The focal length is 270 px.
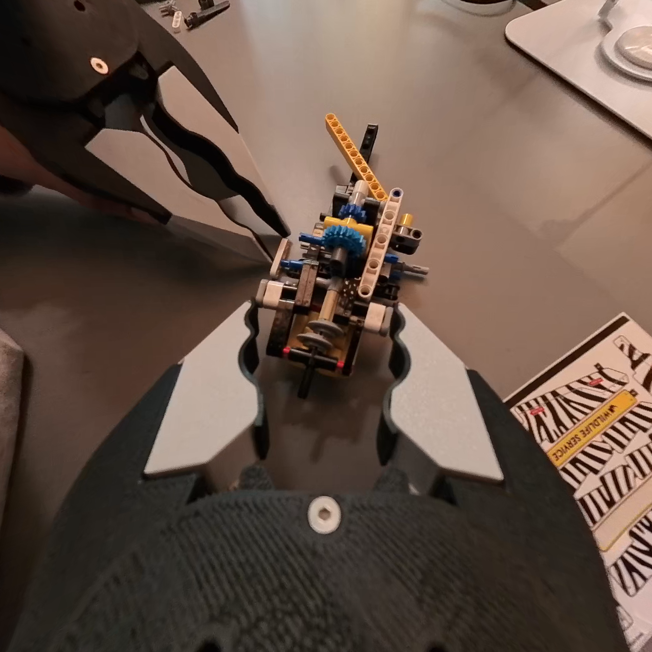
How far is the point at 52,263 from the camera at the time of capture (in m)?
0.20

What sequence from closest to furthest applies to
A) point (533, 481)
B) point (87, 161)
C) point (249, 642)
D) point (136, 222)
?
1. point (249, 642)
2. point (533, 481)
3. point (87, 161)
4. point (136, 222)

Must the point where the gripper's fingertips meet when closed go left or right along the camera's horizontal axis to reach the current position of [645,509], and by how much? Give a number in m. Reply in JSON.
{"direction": "right", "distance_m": 0.159}

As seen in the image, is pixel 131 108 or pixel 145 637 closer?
pixel 145 637

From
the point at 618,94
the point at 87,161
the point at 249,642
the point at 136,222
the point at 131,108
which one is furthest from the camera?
the point at 618,94

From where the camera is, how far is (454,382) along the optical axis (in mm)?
84

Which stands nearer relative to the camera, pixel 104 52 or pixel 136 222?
pixel 104 52

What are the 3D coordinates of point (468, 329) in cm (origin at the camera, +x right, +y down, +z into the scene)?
(9.0, 0.2, 17.2)

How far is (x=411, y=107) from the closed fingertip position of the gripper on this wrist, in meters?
0.22

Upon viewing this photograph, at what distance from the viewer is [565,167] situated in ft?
0.71

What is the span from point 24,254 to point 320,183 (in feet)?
0.74

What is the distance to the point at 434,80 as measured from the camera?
257 millimetres

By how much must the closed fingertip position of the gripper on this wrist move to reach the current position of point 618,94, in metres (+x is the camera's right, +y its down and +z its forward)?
(0.254, -0.186, 0.085)

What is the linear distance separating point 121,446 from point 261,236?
0.16 m

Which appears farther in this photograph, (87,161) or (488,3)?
(488,3)

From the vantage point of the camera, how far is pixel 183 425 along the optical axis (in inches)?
2.76

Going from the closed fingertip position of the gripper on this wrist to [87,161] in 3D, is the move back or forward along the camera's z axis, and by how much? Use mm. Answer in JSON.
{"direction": "back", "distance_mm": 34}

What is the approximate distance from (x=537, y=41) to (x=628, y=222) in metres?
0.21

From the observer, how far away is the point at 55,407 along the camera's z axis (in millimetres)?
161

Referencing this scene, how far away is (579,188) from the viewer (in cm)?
20.8

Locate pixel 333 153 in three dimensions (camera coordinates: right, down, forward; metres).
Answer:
(0.006, -0.144, 0.228)

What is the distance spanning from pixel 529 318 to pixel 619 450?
81mm

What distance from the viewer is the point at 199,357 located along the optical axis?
3.64 inches

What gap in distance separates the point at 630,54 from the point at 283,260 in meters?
0.37

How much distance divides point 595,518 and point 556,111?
0.31 metres

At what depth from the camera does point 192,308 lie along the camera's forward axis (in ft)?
0.60

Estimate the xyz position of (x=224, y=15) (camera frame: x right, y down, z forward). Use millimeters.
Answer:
(-113, -346, 305)
